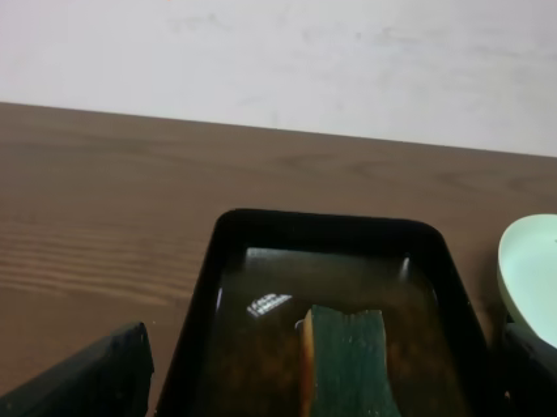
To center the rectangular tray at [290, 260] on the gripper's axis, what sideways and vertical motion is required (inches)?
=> 1.1 inches to the left; 5.5 inches down
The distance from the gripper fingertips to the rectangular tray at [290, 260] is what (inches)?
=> 10.7 inches
